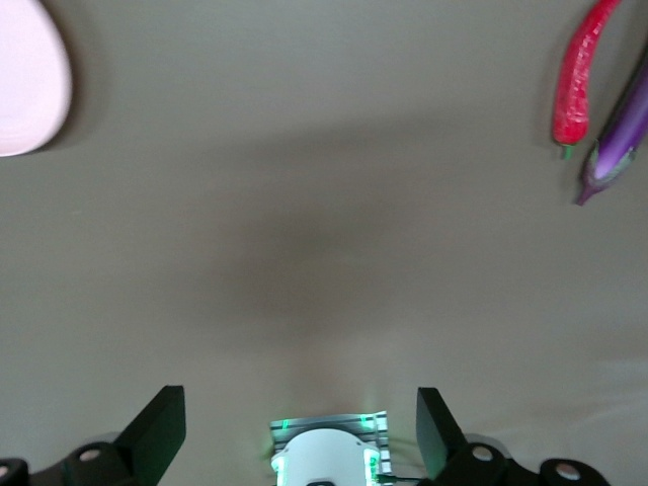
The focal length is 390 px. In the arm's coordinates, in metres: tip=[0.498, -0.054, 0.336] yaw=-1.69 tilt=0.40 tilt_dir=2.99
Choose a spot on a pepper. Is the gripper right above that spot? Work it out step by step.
Pepper: at (570, 108)
Spot straight below the gripper: (320, 168)
Error right in the picture ≈ 0.268 m
Error up in the picture ≈ 0.063 m
Picture right, in the arm's axes = (cos(yaw), sin(yaw)) = (cos(-1.69), sin(-1.69)) = (-0.119, -0.993)
Picture up, in the arm's axes = (-sin(yaw), cos(yaw)) = (0.993, -0.119)
Move = error right * picture right + error up * picture up = 0.268 * (-0.119, -0.993) + 0.063 * (0.993, -0.119) = (0.031, -0.274) m
Target = tip + move = (0.498, -0.054) + (0.031, -0.274) = (0.529, -0.328) m
Length of the move = sqrt(0.031^2 + (-0.274)^2) = 0.276 m
Lined up (within 0.02 m)? 0.276 >= 0.02, so no
